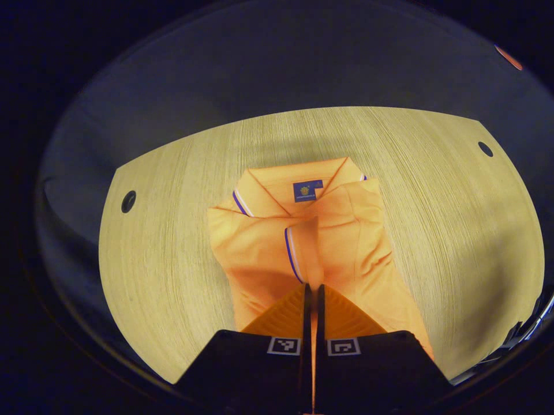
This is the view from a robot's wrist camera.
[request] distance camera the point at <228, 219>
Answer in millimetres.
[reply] About 245mm from the camera.
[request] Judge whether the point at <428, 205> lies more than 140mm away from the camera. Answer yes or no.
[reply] yes
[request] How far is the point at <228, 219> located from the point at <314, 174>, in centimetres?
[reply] Around 13.9cm.
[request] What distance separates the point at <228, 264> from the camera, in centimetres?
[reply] It's roughly 21.5cm from the lens.
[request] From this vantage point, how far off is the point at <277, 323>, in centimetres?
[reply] It's roughly 9.2cm from the lens.
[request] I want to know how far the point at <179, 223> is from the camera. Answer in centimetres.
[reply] 28.9cm.
